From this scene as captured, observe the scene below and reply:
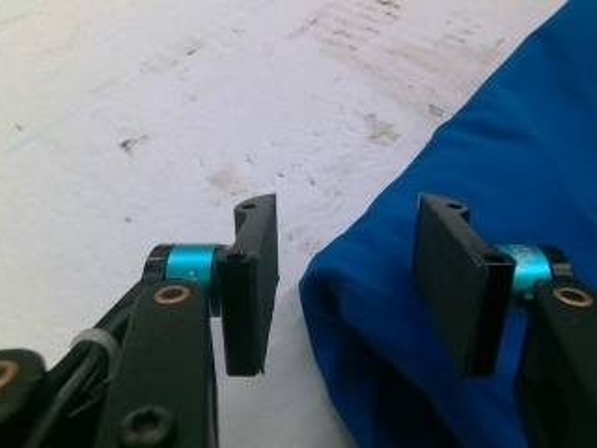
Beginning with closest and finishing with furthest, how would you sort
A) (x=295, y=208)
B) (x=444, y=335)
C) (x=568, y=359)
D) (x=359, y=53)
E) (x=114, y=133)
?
(x=568, y=359), (x=444, y=335), (x=295, y=208), (x=114, y=133), (x=359, y=53)

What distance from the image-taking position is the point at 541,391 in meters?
0.070

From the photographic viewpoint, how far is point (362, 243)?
0.124 meters

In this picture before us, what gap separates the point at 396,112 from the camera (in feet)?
0.637

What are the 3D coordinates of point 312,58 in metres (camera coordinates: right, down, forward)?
(0.008, -0.091, 0.222)

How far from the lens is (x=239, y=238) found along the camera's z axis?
3.42 inches

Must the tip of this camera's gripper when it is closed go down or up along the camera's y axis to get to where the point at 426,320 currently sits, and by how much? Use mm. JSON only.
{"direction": "down", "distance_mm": 23}

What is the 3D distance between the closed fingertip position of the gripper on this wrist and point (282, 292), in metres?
0.043

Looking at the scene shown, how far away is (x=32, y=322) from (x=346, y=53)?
193 millimetres

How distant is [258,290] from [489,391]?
0.208 ft

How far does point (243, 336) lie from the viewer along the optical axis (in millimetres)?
82

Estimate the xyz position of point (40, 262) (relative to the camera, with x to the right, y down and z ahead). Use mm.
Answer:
(-97, 14, 154)

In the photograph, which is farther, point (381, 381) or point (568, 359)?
point (381, 381)

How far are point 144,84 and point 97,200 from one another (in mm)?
78

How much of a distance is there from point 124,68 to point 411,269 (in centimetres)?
19.4

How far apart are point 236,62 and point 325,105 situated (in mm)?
61

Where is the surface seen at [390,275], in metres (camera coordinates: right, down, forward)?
(0.026, 0.015, 0.115)

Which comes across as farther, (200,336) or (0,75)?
(0,75)

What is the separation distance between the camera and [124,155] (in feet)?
0.607

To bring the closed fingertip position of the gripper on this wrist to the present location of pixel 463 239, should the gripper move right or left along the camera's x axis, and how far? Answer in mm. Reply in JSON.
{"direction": "right", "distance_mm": 20}

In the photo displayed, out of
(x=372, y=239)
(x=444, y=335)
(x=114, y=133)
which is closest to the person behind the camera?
(x=444, y=335)

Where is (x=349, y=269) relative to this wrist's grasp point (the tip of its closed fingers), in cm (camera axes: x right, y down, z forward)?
(0.1, 1.1, 0.2)

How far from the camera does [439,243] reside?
0.093m

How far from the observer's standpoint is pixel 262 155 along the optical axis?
181mm

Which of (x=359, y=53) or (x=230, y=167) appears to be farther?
(x=359, y=53)

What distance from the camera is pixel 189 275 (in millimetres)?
82

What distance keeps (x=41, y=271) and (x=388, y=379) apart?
0.425 feet
